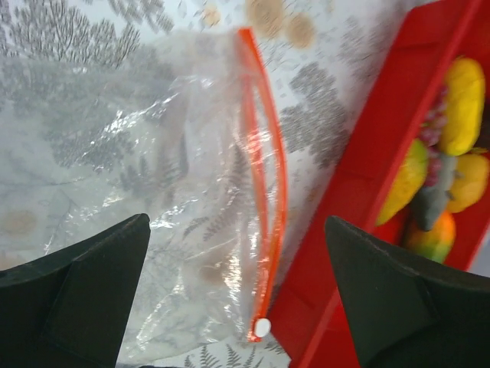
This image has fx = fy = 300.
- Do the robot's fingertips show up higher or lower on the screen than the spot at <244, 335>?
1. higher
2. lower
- 1
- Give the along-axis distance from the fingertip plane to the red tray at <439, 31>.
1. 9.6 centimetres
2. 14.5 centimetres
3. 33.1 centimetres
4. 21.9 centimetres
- 4
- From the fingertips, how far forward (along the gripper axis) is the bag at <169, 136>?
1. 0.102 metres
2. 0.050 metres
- 1
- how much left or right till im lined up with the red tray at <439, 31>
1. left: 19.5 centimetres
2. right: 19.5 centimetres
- 2
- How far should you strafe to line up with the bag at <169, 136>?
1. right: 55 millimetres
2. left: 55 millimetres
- 2
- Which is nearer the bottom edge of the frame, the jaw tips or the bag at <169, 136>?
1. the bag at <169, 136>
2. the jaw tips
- 2
